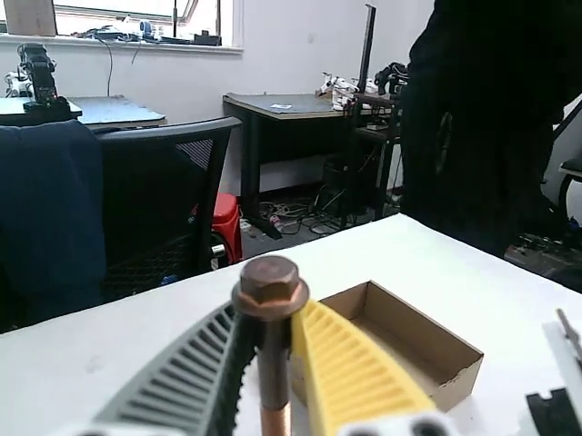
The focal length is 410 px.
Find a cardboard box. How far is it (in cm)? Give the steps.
Location: (443, 363)
Endpoints: (357, 287), (471, 390)
Span in pixels = sqrt((471 - 357)**2 + (390 - 287)**2) = 154 px
Real span ~ 19.9 cm
Distance = focal length * real span / span in pixels = 410 * 19.9 / 154 = 53.0 cm
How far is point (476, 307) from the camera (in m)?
0.693
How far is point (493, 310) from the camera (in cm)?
68.8
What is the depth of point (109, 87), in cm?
218.6
